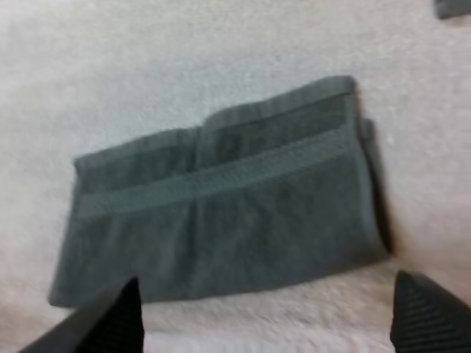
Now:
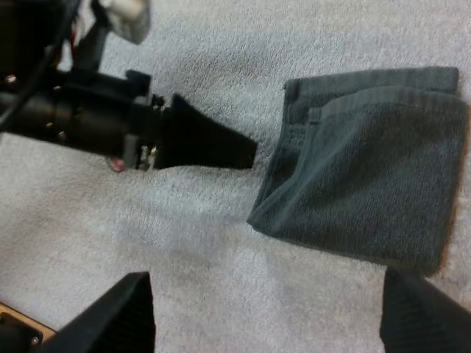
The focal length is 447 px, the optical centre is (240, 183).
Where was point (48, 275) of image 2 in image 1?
out of view
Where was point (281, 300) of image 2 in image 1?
out of view
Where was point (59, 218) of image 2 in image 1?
out of view
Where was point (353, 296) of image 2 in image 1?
out of view
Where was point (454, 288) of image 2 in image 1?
out of view
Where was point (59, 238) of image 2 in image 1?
out of view
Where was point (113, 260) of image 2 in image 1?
out of view
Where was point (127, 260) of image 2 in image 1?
out of view
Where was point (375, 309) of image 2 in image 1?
out of view
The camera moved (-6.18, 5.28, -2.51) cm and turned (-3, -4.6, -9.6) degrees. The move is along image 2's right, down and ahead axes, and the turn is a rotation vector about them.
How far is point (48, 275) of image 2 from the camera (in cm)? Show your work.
In image 1: out of view, so can't triangulate
Depth by eye ≈ 51.2 cm
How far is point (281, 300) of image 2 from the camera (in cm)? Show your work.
In image 1: out of view, so can't triangulate
Depth by eye ≈ 37.6 cm
